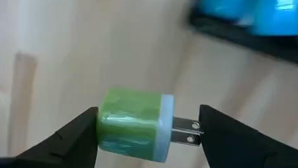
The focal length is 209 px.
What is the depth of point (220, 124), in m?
0.082
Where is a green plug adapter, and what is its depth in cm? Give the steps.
Location: (133, 127)
Opposite edges: (97, 119), (203, 133)
Size in the image = sqrt((203 - 97)^2 + (133 - 119)^2) = 107 px
Physical size: about 4.8 cm
Distance from the camera = focal length * physical size / size in the image = 209 * 4.8 / 107 = 9.4 cm
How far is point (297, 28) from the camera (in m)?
0.129
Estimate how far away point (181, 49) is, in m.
0.199
